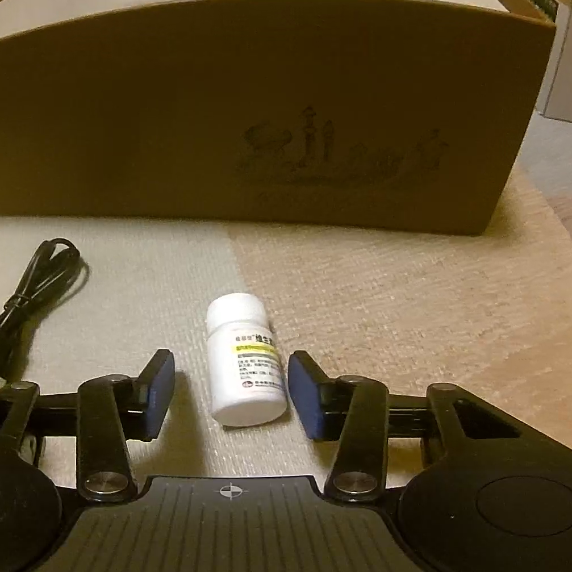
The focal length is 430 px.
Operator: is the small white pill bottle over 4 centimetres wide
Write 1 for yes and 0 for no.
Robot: 0
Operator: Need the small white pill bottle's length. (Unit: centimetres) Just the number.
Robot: 5.1
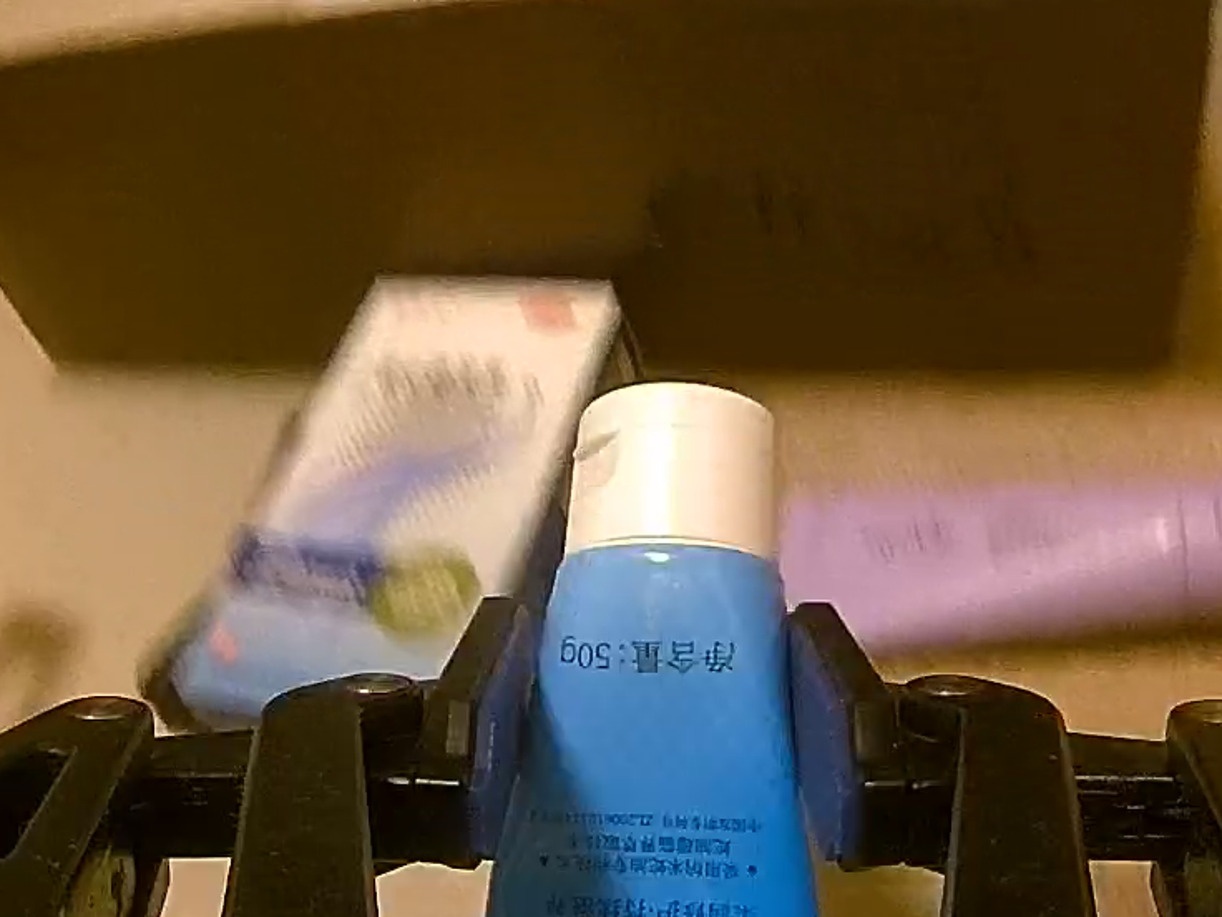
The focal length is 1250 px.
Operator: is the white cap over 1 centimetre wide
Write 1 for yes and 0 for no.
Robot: 1
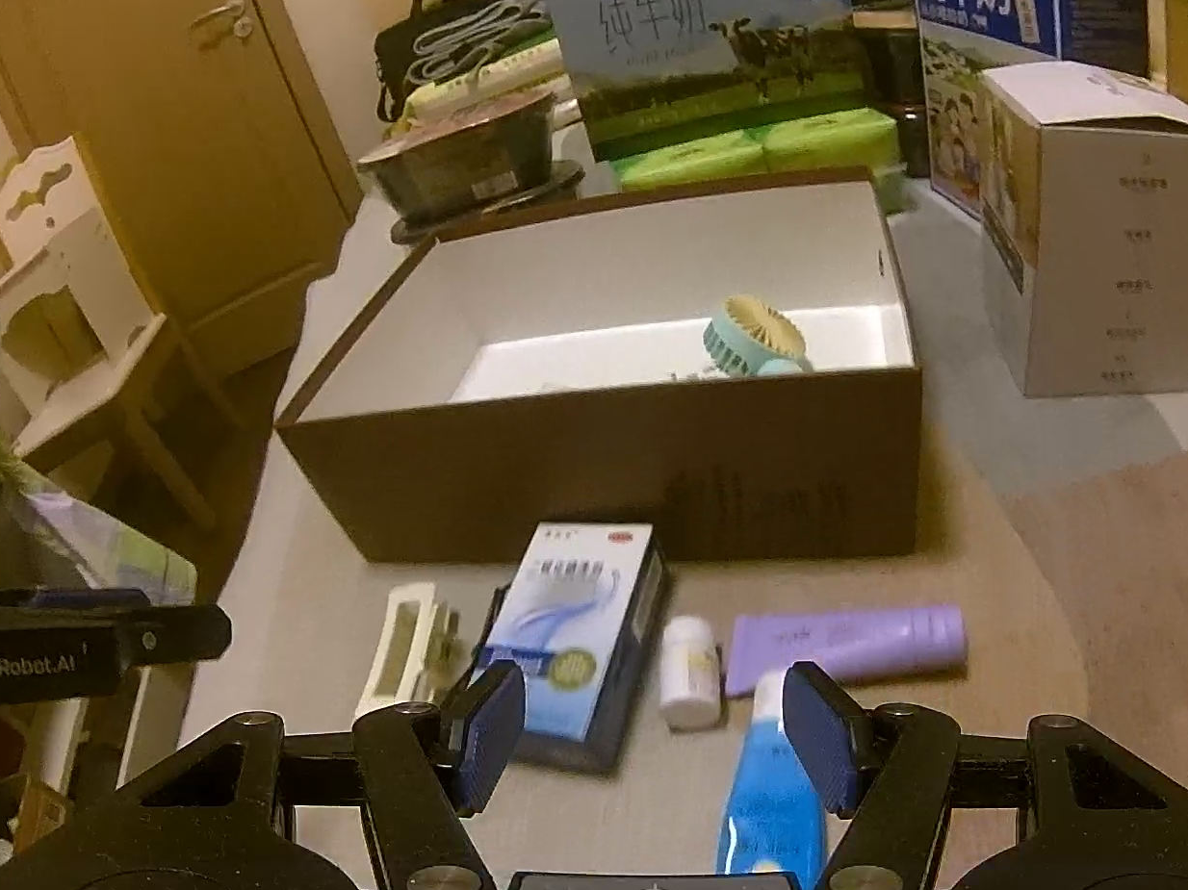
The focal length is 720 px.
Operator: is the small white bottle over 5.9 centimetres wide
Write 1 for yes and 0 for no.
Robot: 0
